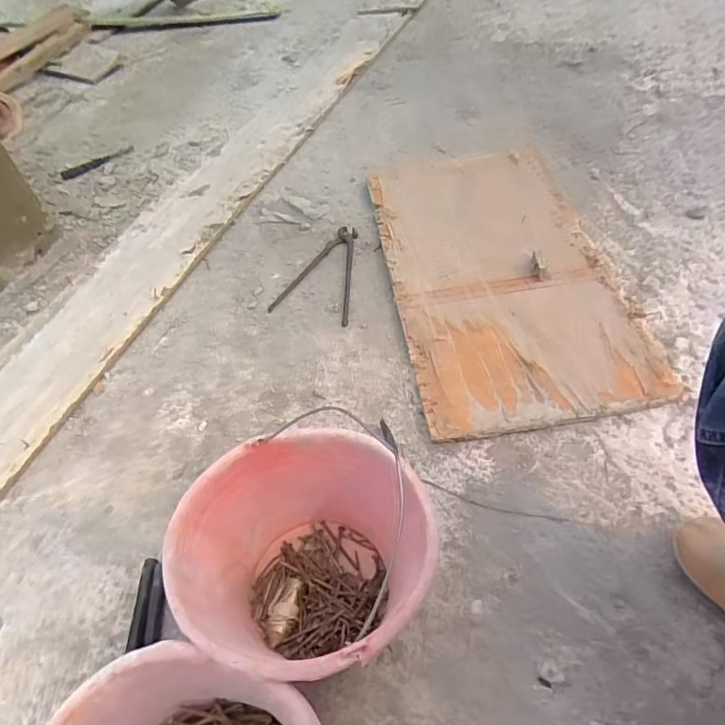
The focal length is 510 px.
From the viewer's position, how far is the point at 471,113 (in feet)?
4.175

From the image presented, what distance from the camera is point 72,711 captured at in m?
0.406

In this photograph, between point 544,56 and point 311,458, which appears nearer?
point 311,458

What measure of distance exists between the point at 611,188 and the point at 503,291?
1.268ft

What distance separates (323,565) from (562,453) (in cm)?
34.6

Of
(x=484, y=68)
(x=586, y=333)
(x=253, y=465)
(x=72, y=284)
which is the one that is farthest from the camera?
(x=484, y=68)

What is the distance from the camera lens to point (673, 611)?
0.559 m

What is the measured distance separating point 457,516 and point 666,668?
0.833 ft

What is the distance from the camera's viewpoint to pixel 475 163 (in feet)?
3.564

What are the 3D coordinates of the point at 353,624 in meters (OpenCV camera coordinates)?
(-0.010, 0.280, 0.540)

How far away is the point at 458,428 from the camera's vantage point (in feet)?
2.305

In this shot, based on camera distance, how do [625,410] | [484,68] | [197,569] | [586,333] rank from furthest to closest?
[484,68]
[586,333]
[625,410]
[197,569]

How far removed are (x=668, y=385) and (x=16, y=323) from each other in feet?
3.457

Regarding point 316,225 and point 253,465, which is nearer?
point 253,465

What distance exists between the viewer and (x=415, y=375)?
0.771 metres

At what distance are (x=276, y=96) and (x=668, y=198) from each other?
956 mm

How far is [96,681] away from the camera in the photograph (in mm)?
413

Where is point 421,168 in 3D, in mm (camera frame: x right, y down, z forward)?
(123, -406, 1091)

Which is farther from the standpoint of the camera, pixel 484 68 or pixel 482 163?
pixel 484 68

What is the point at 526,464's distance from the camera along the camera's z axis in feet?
2.237

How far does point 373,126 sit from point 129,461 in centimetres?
95.6

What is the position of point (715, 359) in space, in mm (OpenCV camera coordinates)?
(234, -1, 348)

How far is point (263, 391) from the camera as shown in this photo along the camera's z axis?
782 mm
